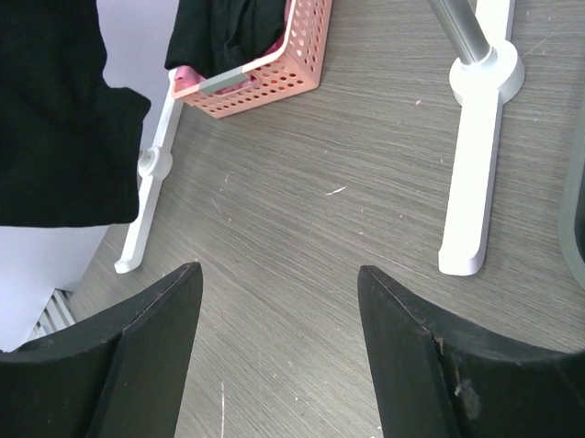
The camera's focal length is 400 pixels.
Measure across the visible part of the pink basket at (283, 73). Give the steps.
Real size ≈ 20.9 cm
Opposite edges: (207, 111), (328, 27)
Size in the image = √((328 - 207)² + (111 - 27)²) = 147 px
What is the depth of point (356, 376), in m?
0.354
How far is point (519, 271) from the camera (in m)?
0.302
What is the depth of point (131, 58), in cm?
71.4
